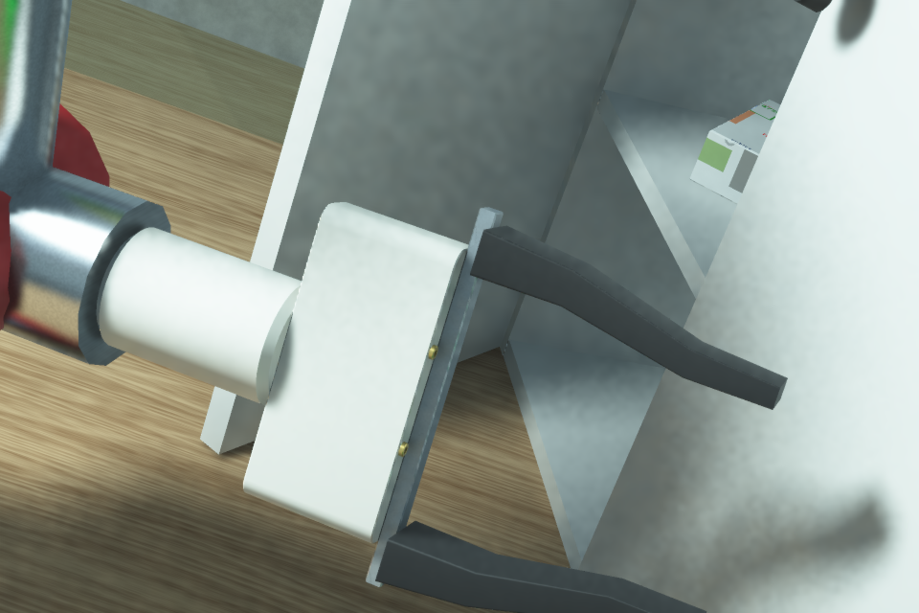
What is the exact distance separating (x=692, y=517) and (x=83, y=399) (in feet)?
1.060

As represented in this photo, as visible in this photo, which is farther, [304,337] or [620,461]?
[620,461]

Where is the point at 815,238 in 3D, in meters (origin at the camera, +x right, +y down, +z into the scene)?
(0.133, -0.026, 0.630)

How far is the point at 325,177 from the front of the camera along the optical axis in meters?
0.771

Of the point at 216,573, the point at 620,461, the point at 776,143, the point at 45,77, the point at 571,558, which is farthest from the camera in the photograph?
the point at 620,461

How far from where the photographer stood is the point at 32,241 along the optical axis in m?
0.562

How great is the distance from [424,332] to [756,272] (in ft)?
0.605

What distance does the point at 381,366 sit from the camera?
54.8 centimetres

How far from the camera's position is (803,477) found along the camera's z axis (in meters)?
0.606

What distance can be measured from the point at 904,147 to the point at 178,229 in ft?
1.776

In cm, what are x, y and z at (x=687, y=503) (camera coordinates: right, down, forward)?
(9.4, 8.1, 69.3)

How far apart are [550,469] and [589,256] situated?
0.145 metres

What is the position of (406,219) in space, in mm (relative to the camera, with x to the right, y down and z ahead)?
(-27, -44, 845)

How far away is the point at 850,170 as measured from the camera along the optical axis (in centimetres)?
61.4

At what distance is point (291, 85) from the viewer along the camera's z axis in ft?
11.686

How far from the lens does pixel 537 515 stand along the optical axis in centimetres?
87.3

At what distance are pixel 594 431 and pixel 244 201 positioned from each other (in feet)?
0.936

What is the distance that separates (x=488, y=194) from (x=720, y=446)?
266 mm

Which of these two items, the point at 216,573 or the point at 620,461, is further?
the point at 620,461

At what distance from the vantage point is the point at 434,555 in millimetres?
548

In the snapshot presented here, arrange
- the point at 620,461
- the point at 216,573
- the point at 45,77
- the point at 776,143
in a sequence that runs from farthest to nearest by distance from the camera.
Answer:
the point at 620,461, the point at 216,573, the point at 776,143, the point at 45,77

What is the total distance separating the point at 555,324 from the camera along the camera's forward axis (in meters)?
0.998
